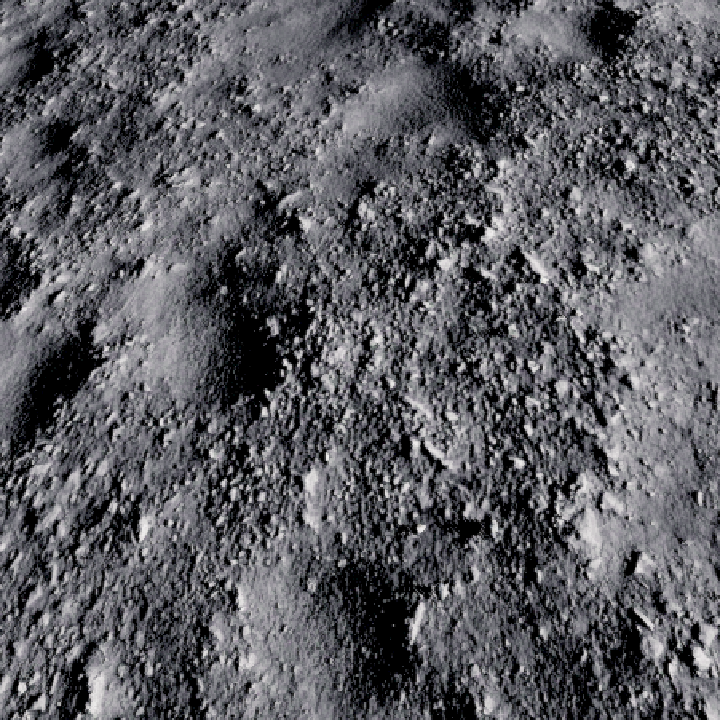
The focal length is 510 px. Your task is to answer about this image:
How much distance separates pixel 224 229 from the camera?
305 centimetres

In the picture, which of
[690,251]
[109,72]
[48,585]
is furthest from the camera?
[109,72]

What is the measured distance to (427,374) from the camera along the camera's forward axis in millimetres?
2326

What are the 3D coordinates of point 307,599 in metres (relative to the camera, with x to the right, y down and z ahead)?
(-0.19, 0.89, 1.95)

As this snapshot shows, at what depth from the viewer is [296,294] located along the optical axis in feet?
8.85

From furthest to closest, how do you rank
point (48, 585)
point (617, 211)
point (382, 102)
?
point (382, 102), point (617, 211), point (48, 585)

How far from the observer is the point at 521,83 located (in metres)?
3.26

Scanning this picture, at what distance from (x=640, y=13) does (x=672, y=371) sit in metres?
2.85

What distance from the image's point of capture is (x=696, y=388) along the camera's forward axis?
81.9 inches

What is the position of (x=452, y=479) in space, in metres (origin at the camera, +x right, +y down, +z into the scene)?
(0.37, 0.48, 2.07)

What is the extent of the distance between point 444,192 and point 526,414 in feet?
4.64

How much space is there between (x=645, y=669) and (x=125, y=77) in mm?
5111

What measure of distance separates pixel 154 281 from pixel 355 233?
3.89 ft

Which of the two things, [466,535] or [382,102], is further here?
[382,102]

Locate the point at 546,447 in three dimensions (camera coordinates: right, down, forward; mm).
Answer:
(757, 350, 2071)

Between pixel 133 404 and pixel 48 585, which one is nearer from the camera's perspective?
pixel 48 585

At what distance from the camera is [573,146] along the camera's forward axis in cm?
289

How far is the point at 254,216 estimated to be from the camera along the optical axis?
306 centimetres

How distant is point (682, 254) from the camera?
241 cm

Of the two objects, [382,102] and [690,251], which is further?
[382,102]

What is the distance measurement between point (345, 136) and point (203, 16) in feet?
8.07

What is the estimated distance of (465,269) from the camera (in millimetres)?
2586

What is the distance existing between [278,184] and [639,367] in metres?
2.29
